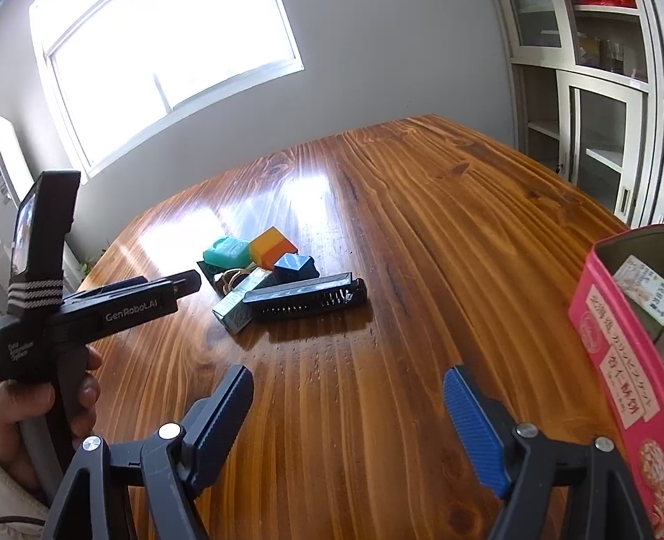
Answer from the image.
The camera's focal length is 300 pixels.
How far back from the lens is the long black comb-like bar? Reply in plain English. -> Maybe 9.2 inches.
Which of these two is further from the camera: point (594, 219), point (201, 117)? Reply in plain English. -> It's point (201, 117).
